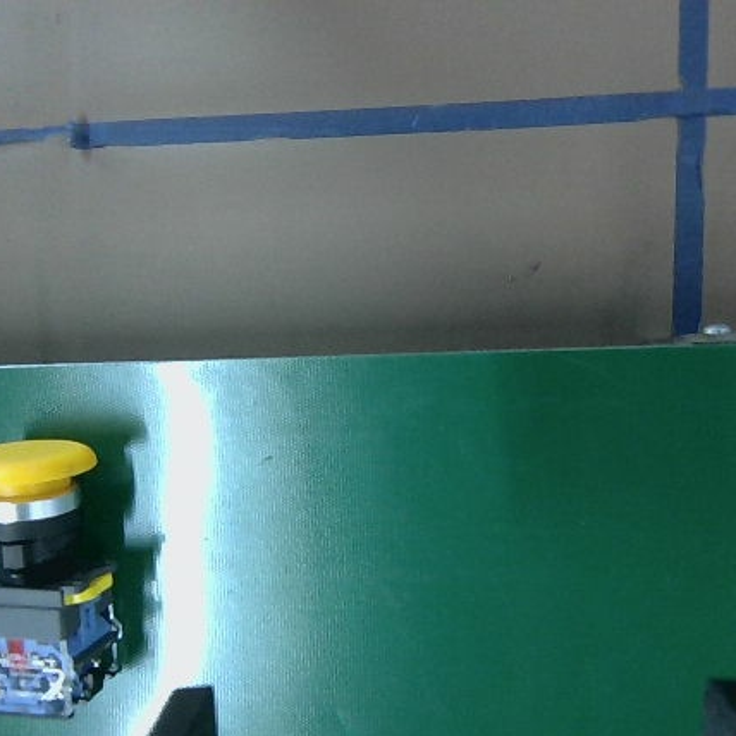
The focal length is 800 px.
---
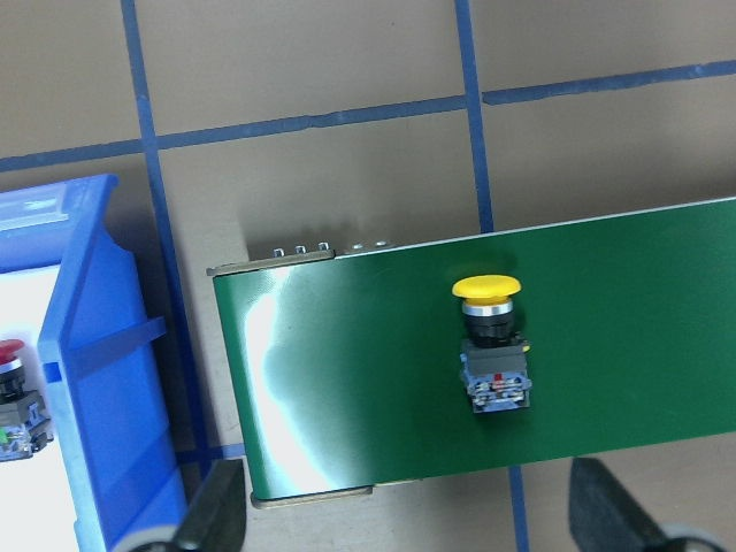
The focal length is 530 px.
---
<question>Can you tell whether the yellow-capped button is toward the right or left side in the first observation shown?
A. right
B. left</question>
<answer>B</answer>
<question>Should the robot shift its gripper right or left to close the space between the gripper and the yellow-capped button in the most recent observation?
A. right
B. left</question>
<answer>A</answer>
